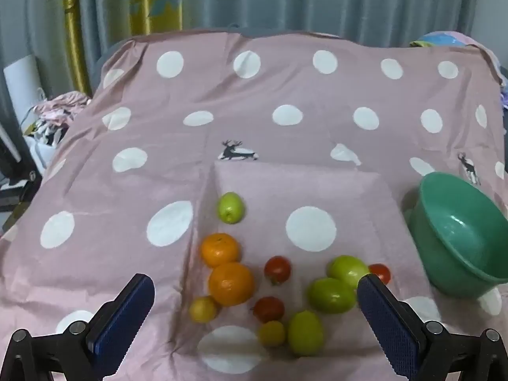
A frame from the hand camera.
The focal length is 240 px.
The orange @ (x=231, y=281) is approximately 4.6 centimeters in width.
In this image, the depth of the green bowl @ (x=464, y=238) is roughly 30.1 centimeters.
